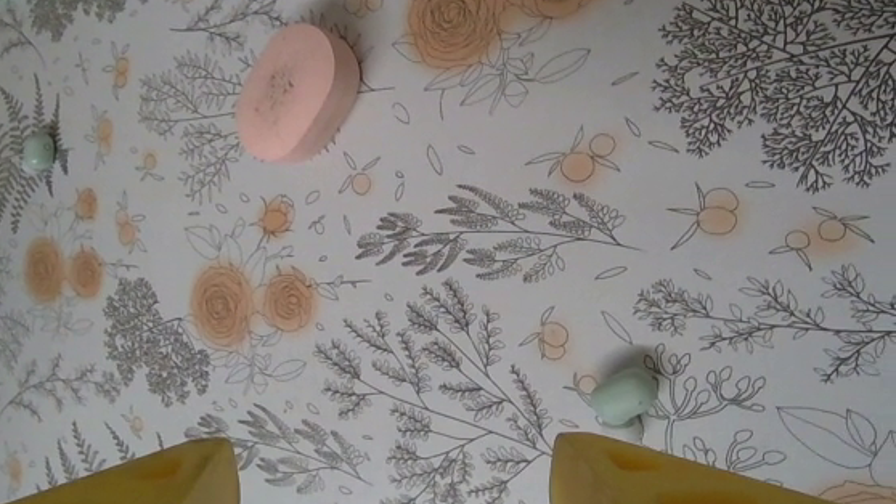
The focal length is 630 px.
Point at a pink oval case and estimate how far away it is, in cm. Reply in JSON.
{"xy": [297, 97], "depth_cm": 24.9}
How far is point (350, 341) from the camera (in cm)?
26.8
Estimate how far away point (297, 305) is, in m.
0.282
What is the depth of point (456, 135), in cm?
24.4
